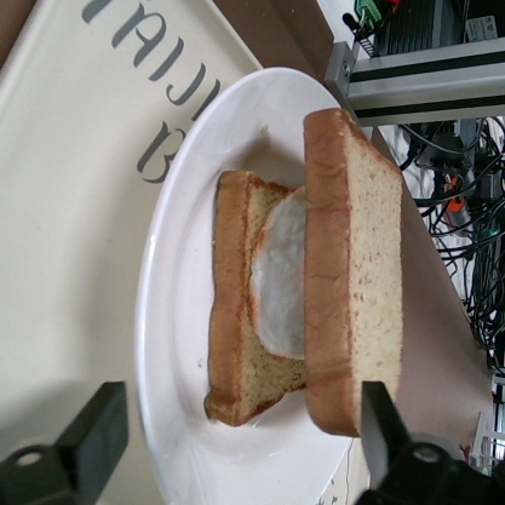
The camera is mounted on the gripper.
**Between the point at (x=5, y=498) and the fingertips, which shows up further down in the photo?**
the point at (x=5, y=498)

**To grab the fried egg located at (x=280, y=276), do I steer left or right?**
right

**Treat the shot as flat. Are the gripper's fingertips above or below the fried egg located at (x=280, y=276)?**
below

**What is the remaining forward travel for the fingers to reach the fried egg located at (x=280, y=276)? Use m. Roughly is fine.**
about 0.06 meters

